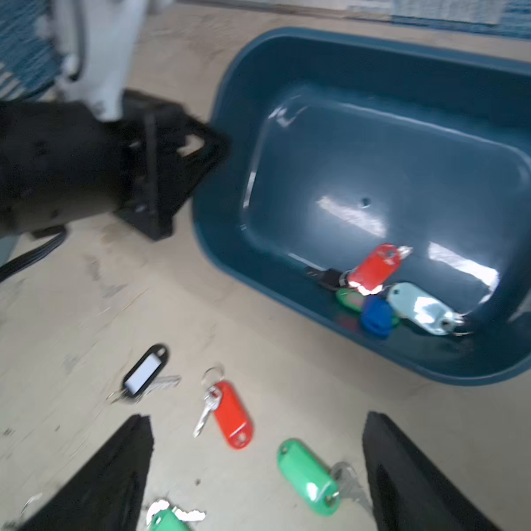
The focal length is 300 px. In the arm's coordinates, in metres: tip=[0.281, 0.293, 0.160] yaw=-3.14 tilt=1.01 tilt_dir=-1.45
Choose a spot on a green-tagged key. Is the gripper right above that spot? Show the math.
Green-tagged key: at (306, 476)
Where the gripper would land: (292, 444)
Offset right in the picture ≈ 0.009 m
Offset up in the picture ≈ -0.017 m
Picture right, in the arm's axes = (cos(yaw), sin(yaw)) = (cos(-3.14), sin(-3.14)) = (-1.000, -0.002)
Picture up, in the arm's axes = (-sin(yaw), cos(yaw)) = (0.002, -1.000)
Move = offset right × picture right + offset up × picture up = 0.009 × (-1.000, -0.002) + (-0.017) × (0.002, -1.000) = (-0.009, 0.017) m
Target = tip + move = (0.281, 0.293) + (-0.009, 0.017) = (0.272, 0.310) m
Length of the move = √((-0.009)² + 0.017²) = 0.019 m
Lined up (within 0.02 m)? 0.019 < 0.02, so yes
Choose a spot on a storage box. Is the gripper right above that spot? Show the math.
Storage box: at (434, 78)
Where the gripper would land: (292, 444)
Offset right in the picture ≈ 0.105 m
Offset up in the picture ≈ 0.180 m
Picture right, in the arm's axes = (cos(yaw), sin(yaw)) = (cos(-3.14), sin(-3.14)) = (-1.000, -0.002)
Picture up, in the arm's axes = (-sin(yaw), cos(yaw)) = (0.002, -1.000)
Move = offset right × picture right + offset up × picture up = 0.105 × (-1.000, -0.002) + 0.180 × (0.002, -1.000) = (-0.105, -0.180) m
Target = tip + move = (0.281, 0.293) + (-0.105, -0.180) = (0.176, 0.113) m
Length of the move = √((-0.105)² + (-0.180)²) = 0.208 m
Lined up (within 0.02 m)? 0.208 ≥ 0.02, so no
